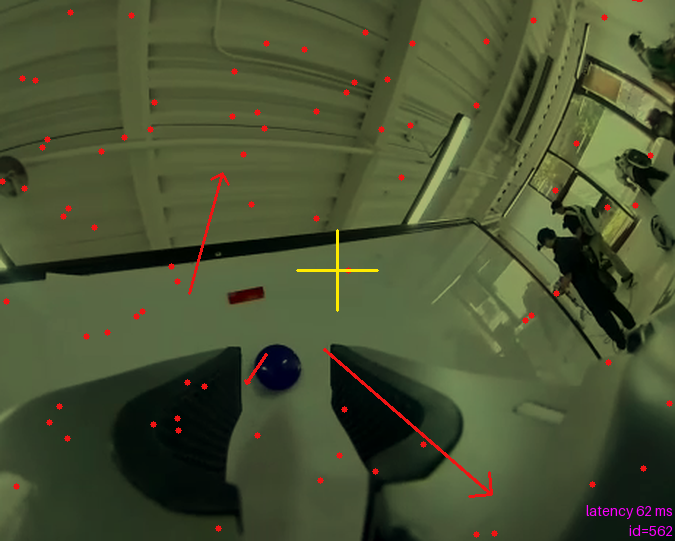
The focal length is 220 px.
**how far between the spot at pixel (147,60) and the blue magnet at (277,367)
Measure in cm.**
135 cm

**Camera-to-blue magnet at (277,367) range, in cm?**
13 cm

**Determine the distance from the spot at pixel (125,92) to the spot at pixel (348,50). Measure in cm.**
126 cm

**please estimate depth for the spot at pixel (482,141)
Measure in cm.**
221 cm

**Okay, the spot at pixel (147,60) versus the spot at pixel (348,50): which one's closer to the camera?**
the spot at pixel (147,60)

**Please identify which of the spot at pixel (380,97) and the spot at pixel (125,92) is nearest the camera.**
the spot at pixel (125,92)

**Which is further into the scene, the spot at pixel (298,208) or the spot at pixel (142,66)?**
the spot at pixel (298,208)

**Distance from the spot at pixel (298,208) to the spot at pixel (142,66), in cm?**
143 cm

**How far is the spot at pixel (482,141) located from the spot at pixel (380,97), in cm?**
175 cm

